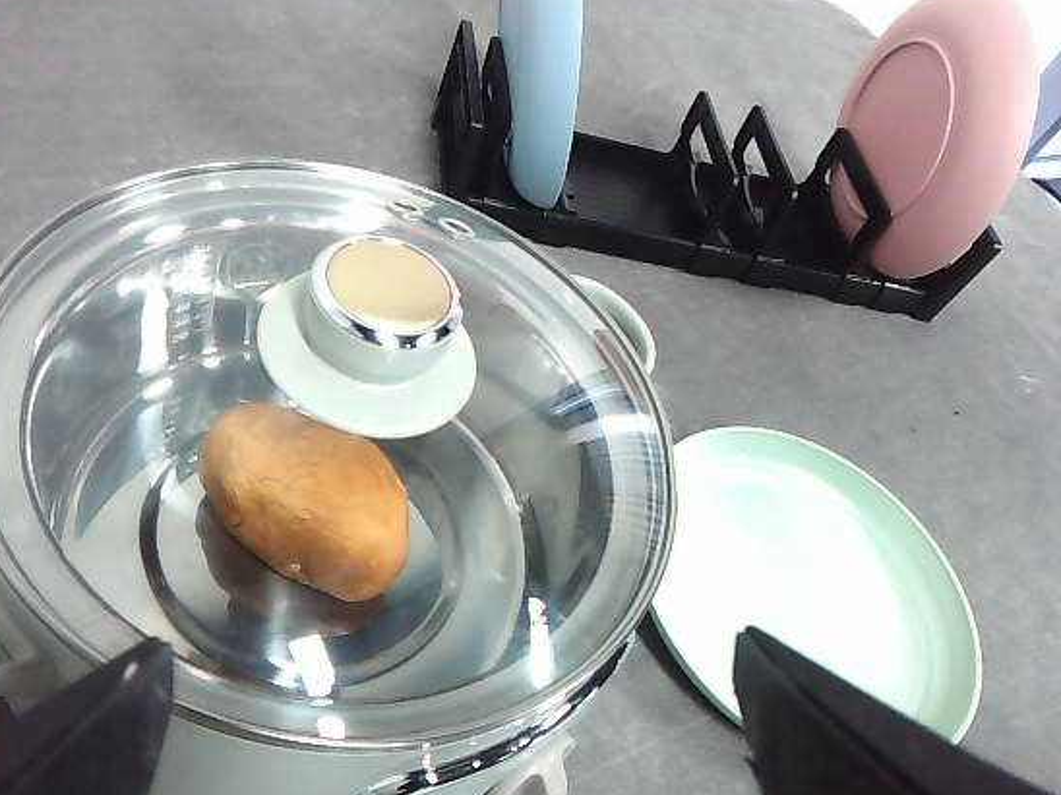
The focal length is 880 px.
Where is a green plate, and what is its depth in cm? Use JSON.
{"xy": [796, 546], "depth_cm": 52.3}
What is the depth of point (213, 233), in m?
0.355
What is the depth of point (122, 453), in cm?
36.2
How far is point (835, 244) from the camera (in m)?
0.683
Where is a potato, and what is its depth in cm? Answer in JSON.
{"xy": [310, 494], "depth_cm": 32.4}
